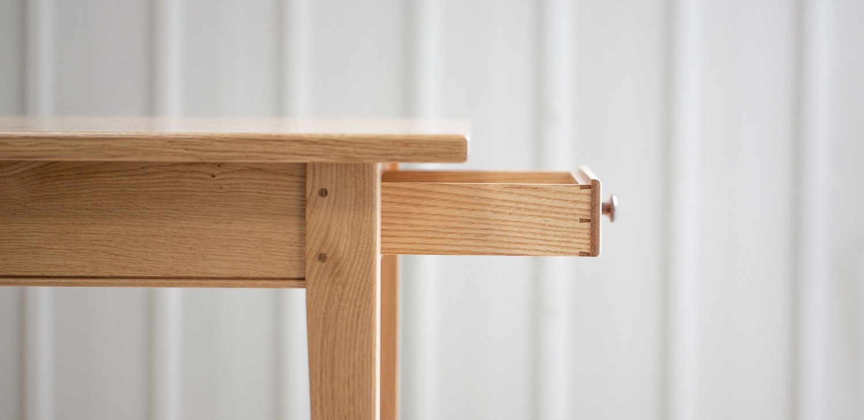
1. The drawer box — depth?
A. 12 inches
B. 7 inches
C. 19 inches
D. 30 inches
D
